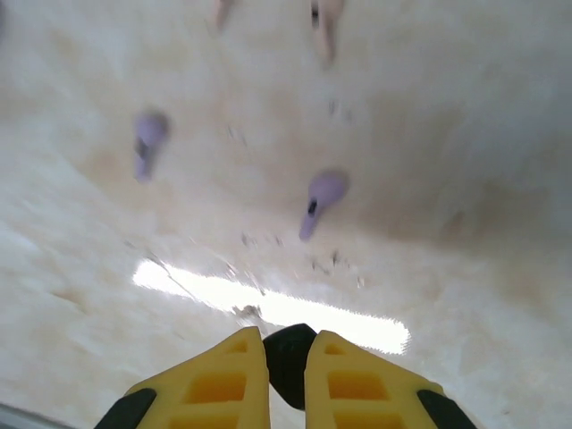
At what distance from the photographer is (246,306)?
7.35 inches

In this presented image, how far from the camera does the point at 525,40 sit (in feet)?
0.485

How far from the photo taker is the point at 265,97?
170mm

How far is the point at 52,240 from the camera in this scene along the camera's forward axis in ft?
0.666

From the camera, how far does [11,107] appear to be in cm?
19.6

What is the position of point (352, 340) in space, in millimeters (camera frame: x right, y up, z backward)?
(34, -62, -179)

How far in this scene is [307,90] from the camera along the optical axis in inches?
6.55

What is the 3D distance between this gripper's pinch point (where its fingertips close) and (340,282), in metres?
0.087

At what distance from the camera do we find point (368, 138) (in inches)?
6.48

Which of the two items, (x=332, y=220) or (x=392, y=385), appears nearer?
(x=392, y=385)

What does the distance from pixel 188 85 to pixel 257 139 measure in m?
0.045

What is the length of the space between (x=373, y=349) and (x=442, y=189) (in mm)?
86

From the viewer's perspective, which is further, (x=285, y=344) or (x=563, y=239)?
(x=563, y=239)

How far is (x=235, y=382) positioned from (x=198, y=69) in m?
0.153

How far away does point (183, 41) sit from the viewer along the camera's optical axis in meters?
0.174

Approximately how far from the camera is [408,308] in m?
0.172

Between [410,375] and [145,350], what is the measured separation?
176 mm

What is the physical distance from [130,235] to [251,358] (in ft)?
0.469

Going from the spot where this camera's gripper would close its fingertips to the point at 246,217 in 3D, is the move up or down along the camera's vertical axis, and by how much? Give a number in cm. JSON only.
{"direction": "up", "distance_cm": 3.6}

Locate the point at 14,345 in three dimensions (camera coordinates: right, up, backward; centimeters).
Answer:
(-17.0, -8.0, -21.8)

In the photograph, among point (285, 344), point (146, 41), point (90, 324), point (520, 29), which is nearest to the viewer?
point (285, 344)

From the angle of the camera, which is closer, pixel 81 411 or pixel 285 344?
pixel 285 344

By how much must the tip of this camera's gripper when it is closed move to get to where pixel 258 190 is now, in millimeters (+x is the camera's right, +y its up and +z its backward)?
(-14, 49, -84)

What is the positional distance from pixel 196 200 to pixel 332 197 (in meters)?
0.071

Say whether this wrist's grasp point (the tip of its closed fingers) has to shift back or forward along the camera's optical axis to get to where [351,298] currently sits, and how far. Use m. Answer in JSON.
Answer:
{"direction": "forward", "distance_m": 0.083}

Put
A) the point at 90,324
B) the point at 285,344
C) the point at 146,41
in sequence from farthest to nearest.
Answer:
1. the point at 90,324
2. the point at 146,41
3. the point at 285,344

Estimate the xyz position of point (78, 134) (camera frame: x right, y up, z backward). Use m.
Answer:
(-0.114, 0.046, -0.191)
